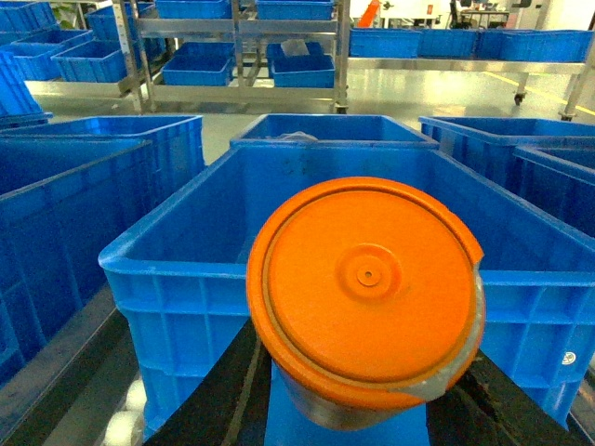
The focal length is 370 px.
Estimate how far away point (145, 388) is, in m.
0.25
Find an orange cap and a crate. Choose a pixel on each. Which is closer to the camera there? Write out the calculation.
Orange cap: at (366, 283), depth ~ 6.4 cm
Crate: at (325, 163), depth ~ 60.4 cm
Compare the depths: 6.4 < 60.4
Closer to the camera: orange cap
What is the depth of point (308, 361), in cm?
6.2
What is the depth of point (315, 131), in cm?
103.2
